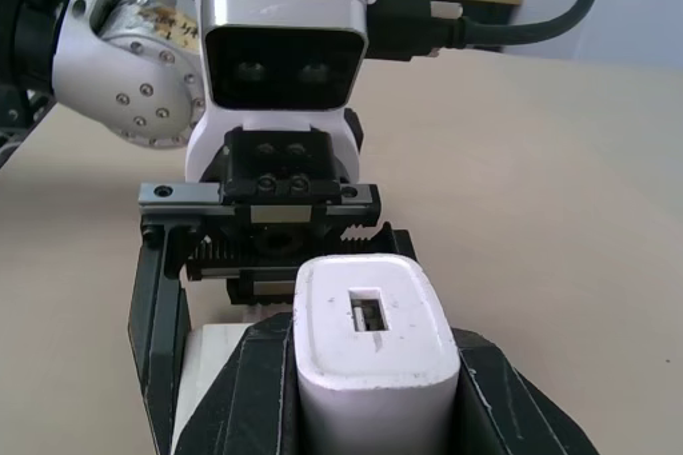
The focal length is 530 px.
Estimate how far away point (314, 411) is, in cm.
7.0
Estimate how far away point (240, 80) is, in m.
0.144
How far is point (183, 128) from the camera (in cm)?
24.4
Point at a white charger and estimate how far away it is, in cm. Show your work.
Location: (371, 363)
Edge pixels: (303, 418), (450, 418)
Apparent span = 450 - 303 = 147 px
Actual span: about 2.0 cm
Depth = focal length * actual span / apparent span = 530 * 2.0 / 147 = 7.2 cm
